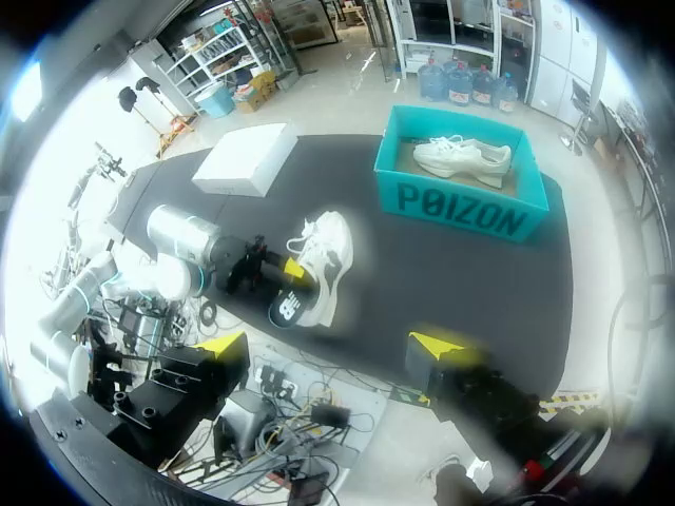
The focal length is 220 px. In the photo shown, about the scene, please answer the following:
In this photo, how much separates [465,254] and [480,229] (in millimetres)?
78

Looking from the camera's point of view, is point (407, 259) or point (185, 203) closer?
point (407, 259)

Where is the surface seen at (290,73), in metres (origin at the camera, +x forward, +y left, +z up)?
(2.590, 0.625, 2.877)

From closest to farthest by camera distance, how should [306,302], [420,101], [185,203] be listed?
[306,302] < [185,203] < [420,101]

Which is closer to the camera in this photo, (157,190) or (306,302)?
(306,302)

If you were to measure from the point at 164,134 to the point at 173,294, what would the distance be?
5.241 metres

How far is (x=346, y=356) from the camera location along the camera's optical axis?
464 millimetres

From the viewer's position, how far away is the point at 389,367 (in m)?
0.429

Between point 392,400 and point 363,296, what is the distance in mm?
833

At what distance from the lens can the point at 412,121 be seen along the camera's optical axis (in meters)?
0.540

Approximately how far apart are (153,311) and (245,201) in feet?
5.767

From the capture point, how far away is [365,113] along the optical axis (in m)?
1.899

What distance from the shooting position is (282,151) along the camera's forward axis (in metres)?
0.727

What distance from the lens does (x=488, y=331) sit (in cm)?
38.5

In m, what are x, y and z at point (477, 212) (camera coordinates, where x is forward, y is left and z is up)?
(0.409, -0.325, 0.096)

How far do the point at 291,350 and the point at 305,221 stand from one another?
0.866 metres

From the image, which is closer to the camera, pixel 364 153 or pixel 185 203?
pixel 364 153

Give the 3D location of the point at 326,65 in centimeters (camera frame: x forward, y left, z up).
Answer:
(273.2, 6.5, 320.0)

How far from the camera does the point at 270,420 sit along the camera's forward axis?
96.4 centimetres

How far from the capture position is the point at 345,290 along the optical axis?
523 millimetres

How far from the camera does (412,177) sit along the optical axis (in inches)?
15.96

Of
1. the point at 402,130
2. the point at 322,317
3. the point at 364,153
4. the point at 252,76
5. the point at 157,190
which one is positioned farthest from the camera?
the point at 252,76

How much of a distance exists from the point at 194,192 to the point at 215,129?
114.66 inches
